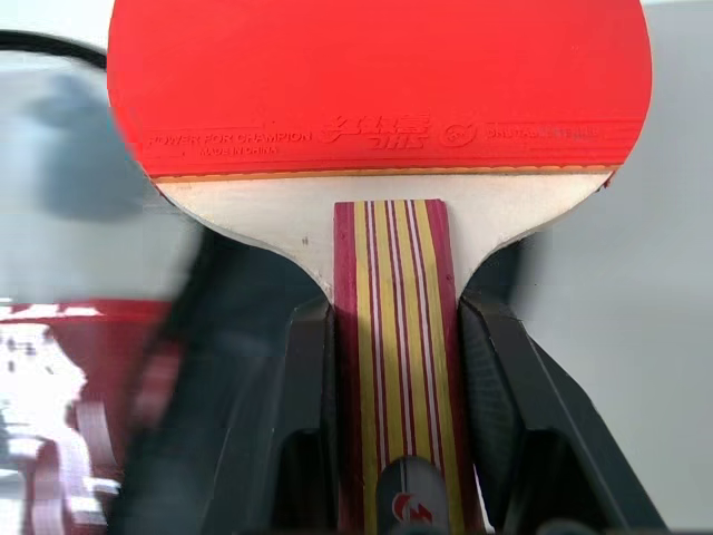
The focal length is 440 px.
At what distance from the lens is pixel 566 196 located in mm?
106

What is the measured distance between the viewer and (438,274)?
86 millimetres

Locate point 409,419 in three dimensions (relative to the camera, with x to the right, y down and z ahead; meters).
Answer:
(0.010, 0.026, 0.074)

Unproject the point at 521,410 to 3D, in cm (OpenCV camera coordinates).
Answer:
(2.4, 2.0, 6.0)

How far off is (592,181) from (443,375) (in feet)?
0.217

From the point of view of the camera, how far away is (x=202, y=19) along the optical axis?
4.06 inches

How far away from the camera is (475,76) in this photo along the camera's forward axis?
0.345 feet

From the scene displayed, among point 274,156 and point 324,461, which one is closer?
point 324,461

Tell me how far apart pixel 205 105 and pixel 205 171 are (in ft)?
0.050

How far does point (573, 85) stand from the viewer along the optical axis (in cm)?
10.5

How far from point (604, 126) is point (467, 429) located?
0.082 m

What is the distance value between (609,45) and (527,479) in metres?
0.102

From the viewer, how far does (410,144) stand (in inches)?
4.15

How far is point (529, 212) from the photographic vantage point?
0.102m

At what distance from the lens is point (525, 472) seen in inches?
2.39

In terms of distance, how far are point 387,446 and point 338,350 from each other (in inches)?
0.72

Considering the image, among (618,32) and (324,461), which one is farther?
(618,32)

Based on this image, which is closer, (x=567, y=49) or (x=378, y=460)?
(x=378, y=460)

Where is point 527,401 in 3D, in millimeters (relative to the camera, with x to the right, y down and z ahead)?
(25, 19, 61)

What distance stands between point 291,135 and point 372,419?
0.067 metres

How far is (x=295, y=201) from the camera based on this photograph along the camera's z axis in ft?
0.336
